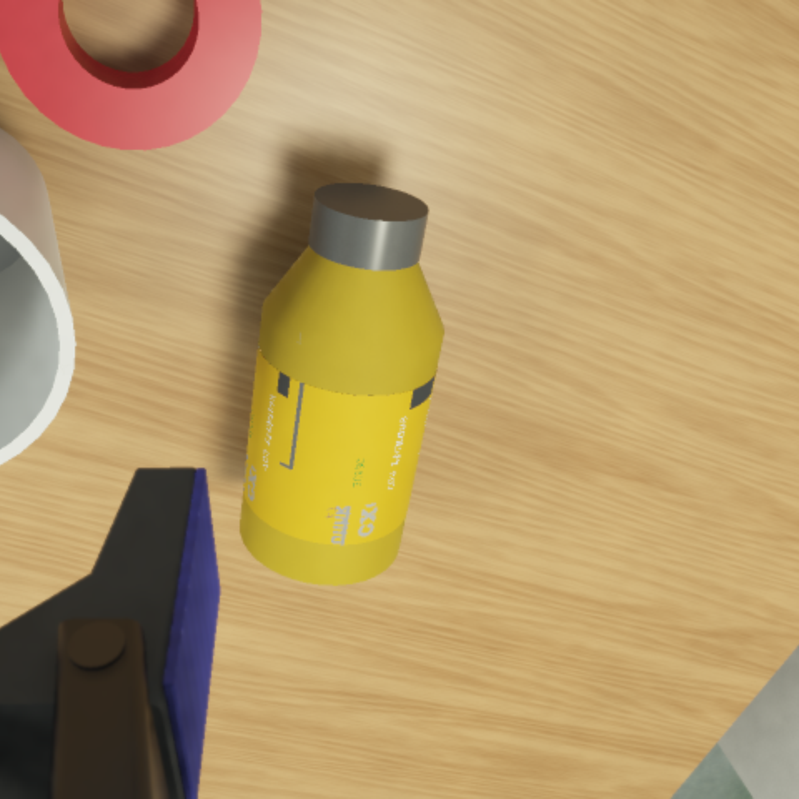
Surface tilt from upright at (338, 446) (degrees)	78°
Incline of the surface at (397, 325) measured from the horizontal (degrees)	34°
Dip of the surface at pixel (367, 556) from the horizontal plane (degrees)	20°
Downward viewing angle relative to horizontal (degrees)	56°
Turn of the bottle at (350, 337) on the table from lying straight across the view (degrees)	80°
